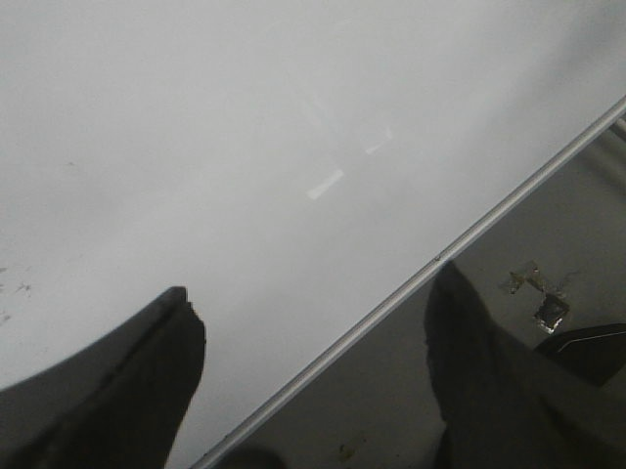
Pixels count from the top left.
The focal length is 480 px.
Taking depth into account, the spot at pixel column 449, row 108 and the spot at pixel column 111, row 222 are 0.25m apart.
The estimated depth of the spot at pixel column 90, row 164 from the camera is 0.27m.
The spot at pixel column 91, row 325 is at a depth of 0.32m.
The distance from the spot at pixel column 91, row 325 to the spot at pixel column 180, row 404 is 0.24m.
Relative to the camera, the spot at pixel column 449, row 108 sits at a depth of 0.37m.
